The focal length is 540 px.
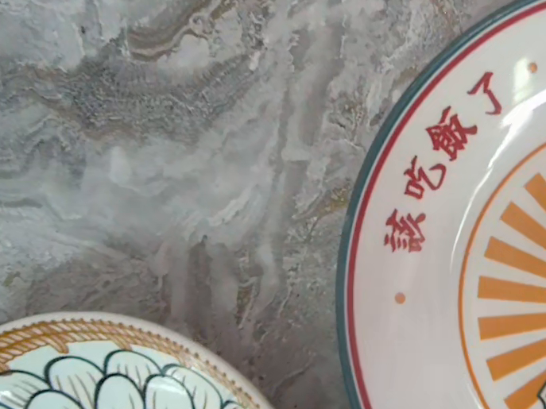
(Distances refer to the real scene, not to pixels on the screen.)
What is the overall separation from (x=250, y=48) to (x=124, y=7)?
6.4 centimetres

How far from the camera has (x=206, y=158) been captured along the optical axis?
9.56 inches

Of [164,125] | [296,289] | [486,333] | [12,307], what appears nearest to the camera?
[486,333]

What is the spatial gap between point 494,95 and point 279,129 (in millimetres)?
90

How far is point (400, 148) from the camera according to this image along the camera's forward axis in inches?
7.25

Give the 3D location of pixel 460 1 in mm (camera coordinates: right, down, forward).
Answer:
(72, -75, 198)

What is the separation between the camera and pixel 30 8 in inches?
11.44

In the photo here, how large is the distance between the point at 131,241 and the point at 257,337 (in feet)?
0.223

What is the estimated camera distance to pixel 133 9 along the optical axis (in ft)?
0.871

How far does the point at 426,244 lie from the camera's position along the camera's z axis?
18.7cm

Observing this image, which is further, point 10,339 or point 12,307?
point 12,307

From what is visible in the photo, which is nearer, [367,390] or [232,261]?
[367,390]

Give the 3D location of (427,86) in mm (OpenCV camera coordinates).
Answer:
(53, -38, 178)

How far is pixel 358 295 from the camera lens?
0.186m

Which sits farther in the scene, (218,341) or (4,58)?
(4,58)

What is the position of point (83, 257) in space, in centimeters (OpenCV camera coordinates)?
(-7.3, 2.1, 26.6)

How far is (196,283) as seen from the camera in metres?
0.240

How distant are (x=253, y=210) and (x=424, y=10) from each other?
10.2 cm

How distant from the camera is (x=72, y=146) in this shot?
273mm

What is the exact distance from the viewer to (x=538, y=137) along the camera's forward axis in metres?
0.174

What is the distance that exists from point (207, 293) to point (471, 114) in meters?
0.127

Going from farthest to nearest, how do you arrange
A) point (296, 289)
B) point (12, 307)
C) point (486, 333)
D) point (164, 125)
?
1. point (12, 307)
2. point (164, 125)
3. point (296, 289)
4. point (486, 333)

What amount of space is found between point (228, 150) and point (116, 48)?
0.070 meters
